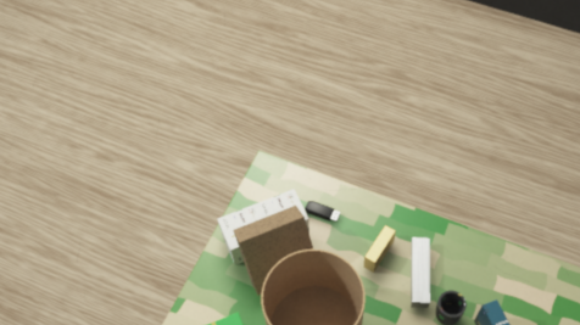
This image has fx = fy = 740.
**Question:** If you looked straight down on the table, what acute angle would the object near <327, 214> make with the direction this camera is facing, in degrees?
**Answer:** 62

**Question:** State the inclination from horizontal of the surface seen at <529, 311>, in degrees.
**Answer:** 0

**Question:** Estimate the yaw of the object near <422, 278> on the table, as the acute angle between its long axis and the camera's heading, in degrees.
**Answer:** 9

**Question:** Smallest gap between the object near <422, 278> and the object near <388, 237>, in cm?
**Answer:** 2.3

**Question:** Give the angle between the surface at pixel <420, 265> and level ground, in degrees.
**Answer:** 0

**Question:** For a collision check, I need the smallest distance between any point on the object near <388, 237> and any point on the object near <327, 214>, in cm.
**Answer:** 6.6

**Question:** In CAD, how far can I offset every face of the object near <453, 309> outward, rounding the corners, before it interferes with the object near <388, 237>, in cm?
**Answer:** 9.3

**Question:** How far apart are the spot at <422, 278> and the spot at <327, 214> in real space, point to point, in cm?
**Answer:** 15.9

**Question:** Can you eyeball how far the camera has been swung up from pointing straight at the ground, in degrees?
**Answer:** 31

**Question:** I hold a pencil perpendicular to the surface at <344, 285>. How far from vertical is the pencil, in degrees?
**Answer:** 90

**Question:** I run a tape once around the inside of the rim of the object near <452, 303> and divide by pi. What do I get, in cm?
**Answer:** 3.0

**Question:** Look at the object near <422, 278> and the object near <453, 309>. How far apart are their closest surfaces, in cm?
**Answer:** 0.9

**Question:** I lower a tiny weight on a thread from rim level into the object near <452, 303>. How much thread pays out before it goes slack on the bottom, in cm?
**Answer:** 3.5

